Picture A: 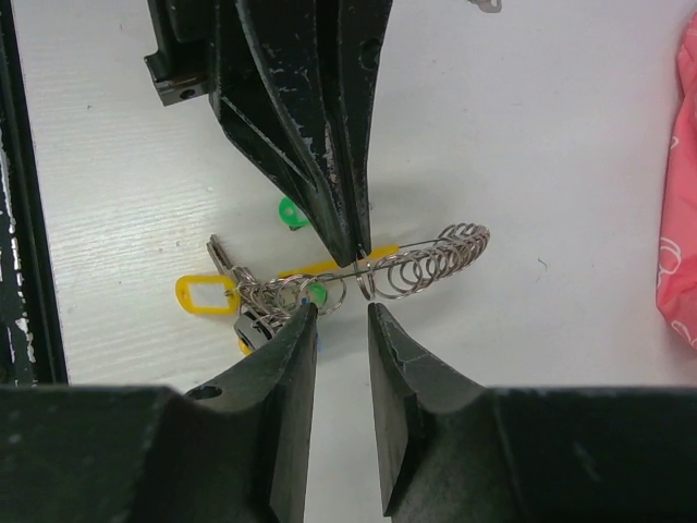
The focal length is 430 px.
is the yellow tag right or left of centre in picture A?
left
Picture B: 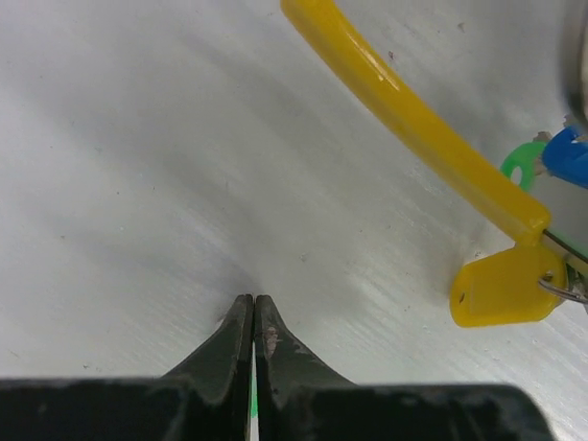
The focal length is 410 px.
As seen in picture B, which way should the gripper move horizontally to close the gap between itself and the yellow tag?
right
